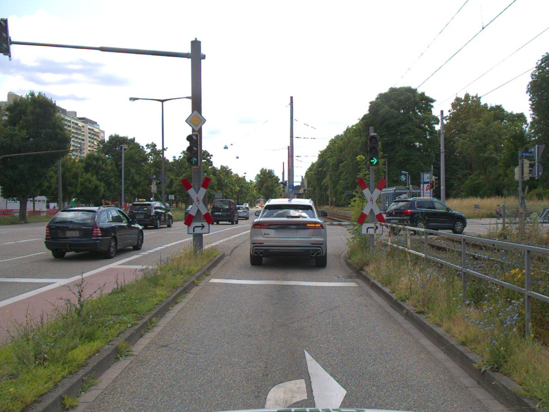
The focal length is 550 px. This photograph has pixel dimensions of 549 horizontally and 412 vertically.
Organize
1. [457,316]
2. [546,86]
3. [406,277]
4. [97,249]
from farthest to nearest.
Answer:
[546,86] > [97,249] > [406,277] > [457,316]

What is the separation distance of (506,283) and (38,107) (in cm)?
5364

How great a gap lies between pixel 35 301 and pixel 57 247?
19.6 ft

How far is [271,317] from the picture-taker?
7826 millimetres

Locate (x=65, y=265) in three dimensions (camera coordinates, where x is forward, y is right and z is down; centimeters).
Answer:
(1422, -530, 144)

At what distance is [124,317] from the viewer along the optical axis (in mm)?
6772

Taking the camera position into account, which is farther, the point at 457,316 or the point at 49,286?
the point at 49,286

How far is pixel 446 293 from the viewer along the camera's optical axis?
25.7 feet

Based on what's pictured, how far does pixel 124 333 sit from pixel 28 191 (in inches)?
2044

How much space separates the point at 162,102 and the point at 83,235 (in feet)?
115

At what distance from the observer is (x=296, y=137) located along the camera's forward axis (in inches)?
1982

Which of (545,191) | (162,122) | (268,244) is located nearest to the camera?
(268,244)

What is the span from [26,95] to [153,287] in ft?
176

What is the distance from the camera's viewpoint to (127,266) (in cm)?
1407

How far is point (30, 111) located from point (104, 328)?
2049 inches

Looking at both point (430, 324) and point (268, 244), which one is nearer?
point (430, 324)

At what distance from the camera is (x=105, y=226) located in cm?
1559

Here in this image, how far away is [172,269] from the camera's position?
10.7 m

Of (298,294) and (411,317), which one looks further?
(298,294)

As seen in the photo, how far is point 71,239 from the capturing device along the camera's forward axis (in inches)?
579

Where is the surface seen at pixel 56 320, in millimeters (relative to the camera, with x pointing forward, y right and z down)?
(6658, -2580, 1293)

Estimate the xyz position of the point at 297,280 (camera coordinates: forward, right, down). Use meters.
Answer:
(11.82, 0.49, 1.51)

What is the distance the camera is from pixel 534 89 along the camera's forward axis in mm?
63648
